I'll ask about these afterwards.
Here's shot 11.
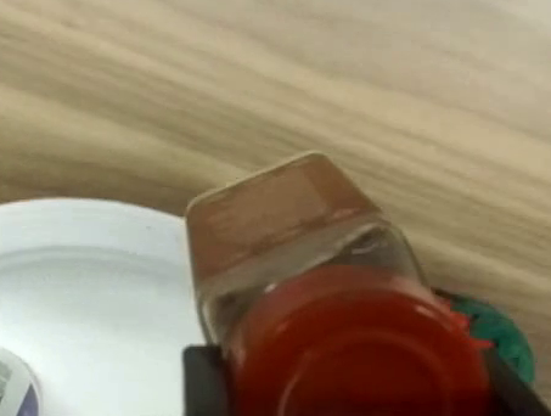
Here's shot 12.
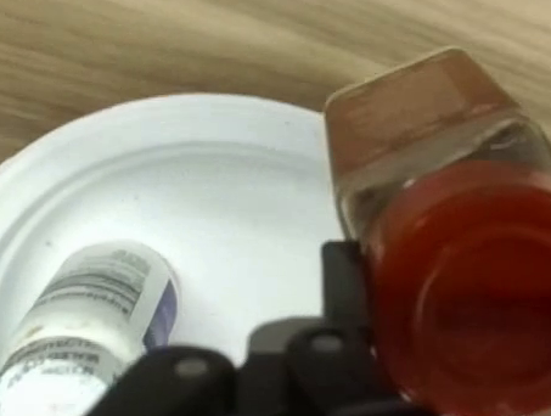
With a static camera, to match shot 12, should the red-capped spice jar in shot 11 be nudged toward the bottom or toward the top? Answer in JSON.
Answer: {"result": "toward the top"}
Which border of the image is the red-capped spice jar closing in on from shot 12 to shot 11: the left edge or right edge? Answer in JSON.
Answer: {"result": "left edge"}
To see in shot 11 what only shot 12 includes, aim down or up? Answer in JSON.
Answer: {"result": "down"}
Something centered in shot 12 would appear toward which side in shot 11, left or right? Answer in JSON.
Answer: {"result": "left"}
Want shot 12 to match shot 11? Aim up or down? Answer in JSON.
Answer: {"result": "up"}
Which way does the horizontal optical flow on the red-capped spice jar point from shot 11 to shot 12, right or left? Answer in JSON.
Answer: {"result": "right"}
